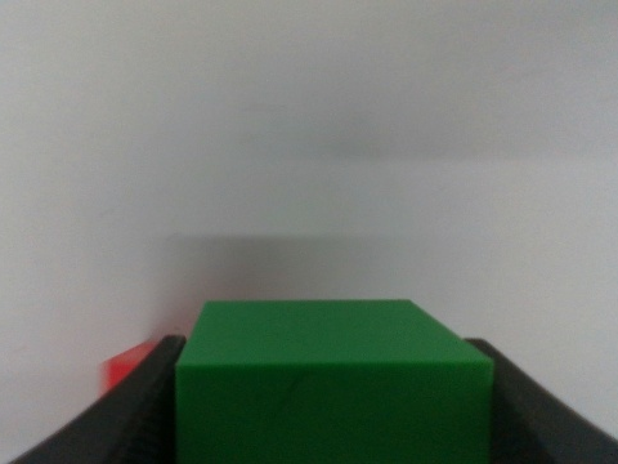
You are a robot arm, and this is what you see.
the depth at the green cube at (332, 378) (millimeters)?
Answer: About 103 mm
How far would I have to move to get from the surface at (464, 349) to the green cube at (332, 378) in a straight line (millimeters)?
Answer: About 27 mm
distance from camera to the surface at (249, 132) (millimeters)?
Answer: About 248 mm
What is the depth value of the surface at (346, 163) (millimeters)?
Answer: About 249 mm
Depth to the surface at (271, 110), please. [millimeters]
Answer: About 249 mm
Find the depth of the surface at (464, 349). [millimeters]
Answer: About 112 mm
